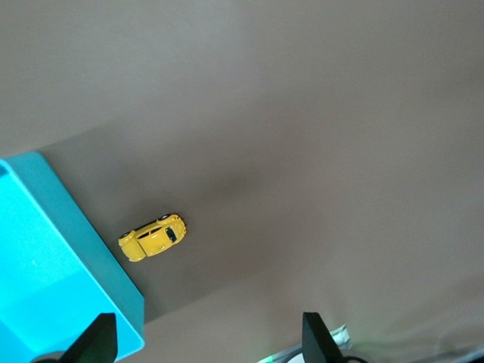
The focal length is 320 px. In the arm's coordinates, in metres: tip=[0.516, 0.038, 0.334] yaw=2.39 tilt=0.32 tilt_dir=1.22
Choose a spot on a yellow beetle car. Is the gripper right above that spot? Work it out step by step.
Yellow beetle car: pixel (152, 238)
Spot straight below the gripper: (194, 157)
Error right in the image: about -0.071 m
Error up in the image: about -0.113 m
Image right, in the arm's axes = (cos(yaw), sin(yaw)) = (cos(2.39), sin(2.39)) = (-0.731, 0.683)
Image up, in the arm's axes = (-sin(yaw), cos(yaw)) = (-0.683, -0.731)
Move = error right * image right + error up * image up = -0.071 * (-0.731, 0.683) + (-0.113) * (-0.683, -0.731) = (0.129, 0.034) m
New position = tip + move = (0.516, 0.038) + (0.129, 0.034) = (0.645, 0.072) m
Length of the move = sqrt(0.129^2 + 0.034^2) = 0.133 m
Lined up (within 0.02 m)? 0.133 >= 0.02, so no
